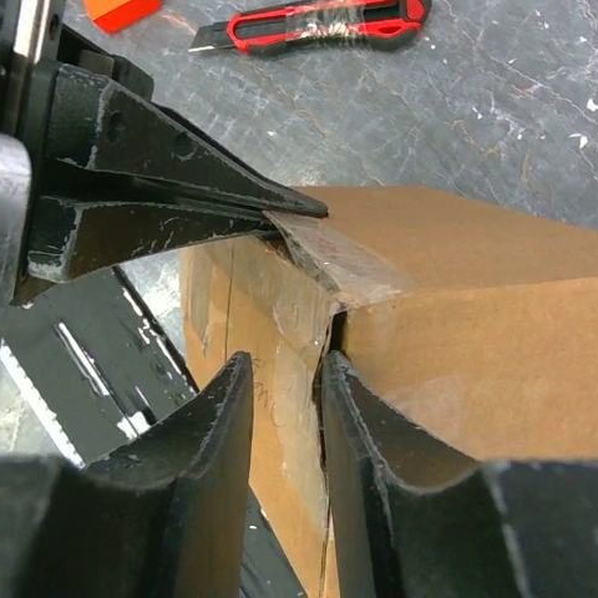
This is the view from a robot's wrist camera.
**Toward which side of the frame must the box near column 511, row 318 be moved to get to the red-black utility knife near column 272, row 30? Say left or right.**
Left

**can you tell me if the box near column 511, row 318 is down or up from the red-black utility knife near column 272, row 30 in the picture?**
Down

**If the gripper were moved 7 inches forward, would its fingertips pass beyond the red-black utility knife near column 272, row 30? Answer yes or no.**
No

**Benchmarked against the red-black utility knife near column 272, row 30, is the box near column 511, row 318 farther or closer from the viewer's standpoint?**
Closer

